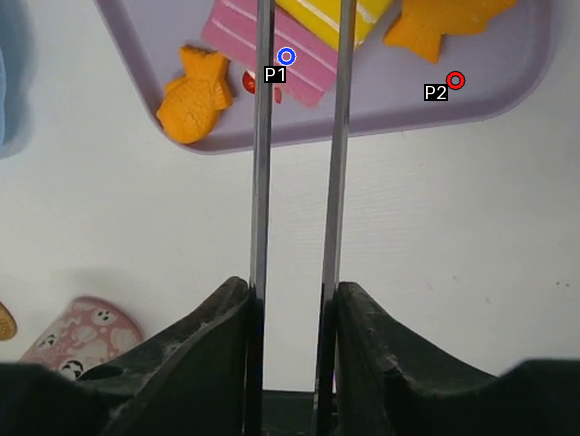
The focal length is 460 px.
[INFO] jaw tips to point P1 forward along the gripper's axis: 0.119 meters.
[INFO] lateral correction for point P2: Right.
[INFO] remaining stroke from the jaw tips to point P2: 0.122 meters.
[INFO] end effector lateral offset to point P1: 0.004 meters to the left.
